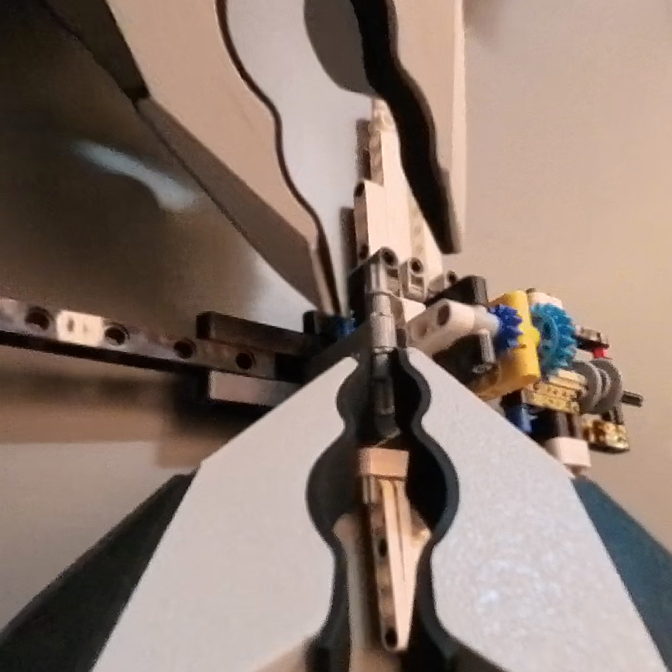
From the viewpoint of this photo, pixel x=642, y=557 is 75mm away.
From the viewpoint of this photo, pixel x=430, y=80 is 152mm away.
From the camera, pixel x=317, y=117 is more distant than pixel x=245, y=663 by 176mm.
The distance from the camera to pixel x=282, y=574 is 76mm.
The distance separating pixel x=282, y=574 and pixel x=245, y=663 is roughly 13mm.
